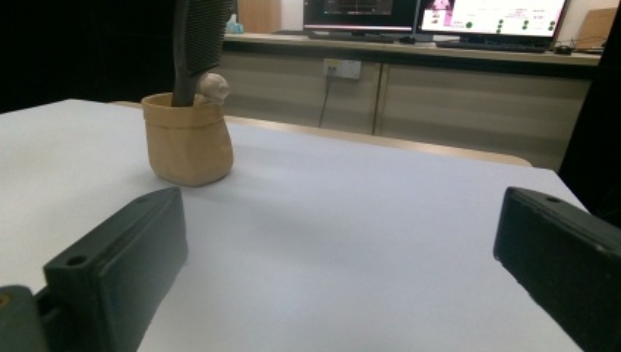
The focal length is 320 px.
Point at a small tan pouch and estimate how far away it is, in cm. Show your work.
Pixel: (188, 138)
Edges: (148, 143), (227, 133)
Size in pixels = √((227 − 148)² + (143 − 133)²) = 80 px
Actual size ≈ 7.4 cm
Distance from the camera = focal length × actual size ÷ size in pixels = 320 × 7.4 ÷ 80 = 29.6 cm
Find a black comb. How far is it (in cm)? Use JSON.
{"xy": [201, 15], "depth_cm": 23.2}
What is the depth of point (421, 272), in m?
0.214
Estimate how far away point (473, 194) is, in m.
0.313
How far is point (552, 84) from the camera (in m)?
1.195
